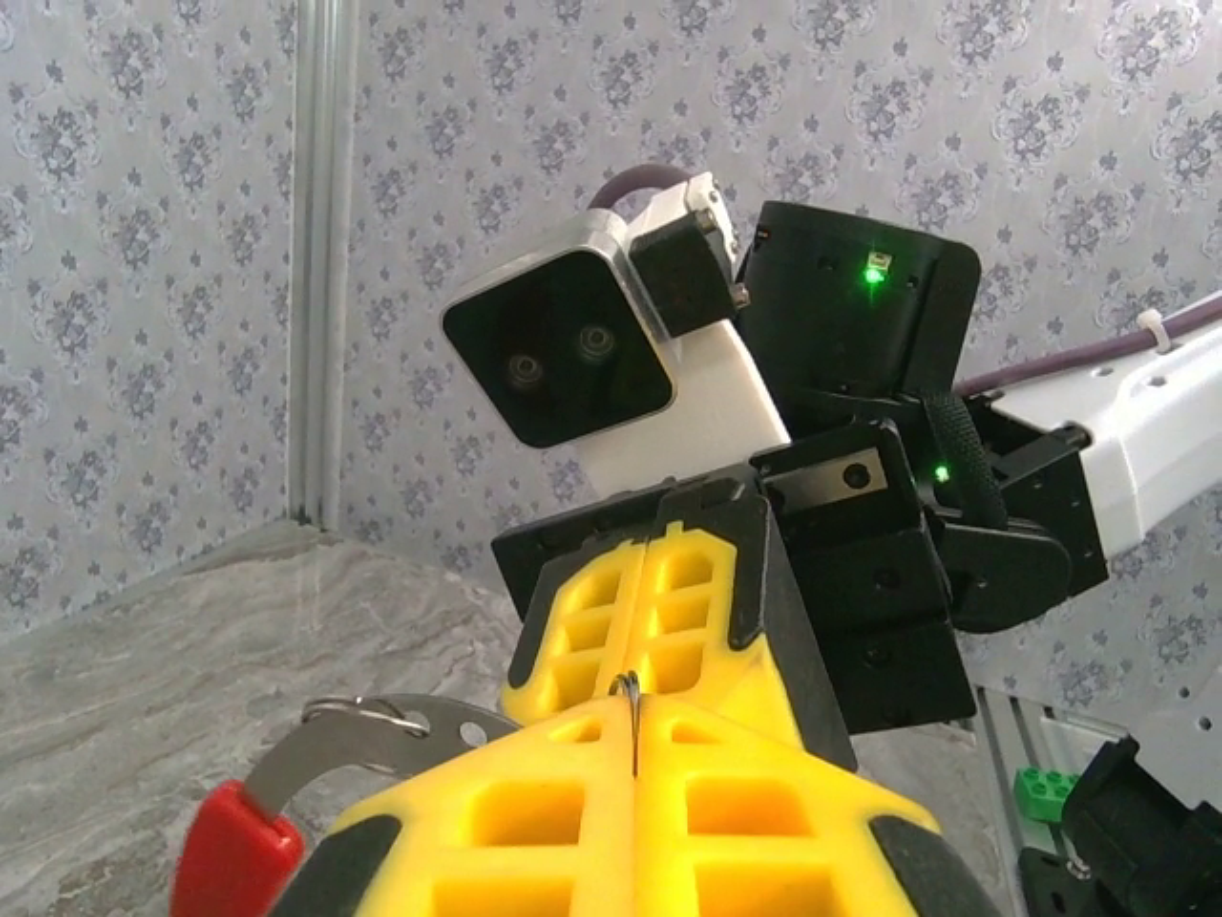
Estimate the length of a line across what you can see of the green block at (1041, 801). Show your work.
Physical span ≈ 3.6 cm
Endpoints: (1038, 821), (1048, 772)
Span in the image = sqrt((1048 - 1038)^2 + (821 - 772)^2) = 50 px
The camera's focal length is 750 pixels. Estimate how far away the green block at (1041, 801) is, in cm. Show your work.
Depth = focal length * physical span / span in the image = 750 * 3.6 / 50 = 54.0 cm
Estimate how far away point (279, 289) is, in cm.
77.9
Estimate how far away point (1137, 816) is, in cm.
36.5
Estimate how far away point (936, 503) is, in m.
0.244
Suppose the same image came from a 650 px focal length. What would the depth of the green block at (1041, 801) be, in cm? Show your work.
Depth = focal length * physical span / span in the image = 650 * 3.6 / 50 = 46.8 cm
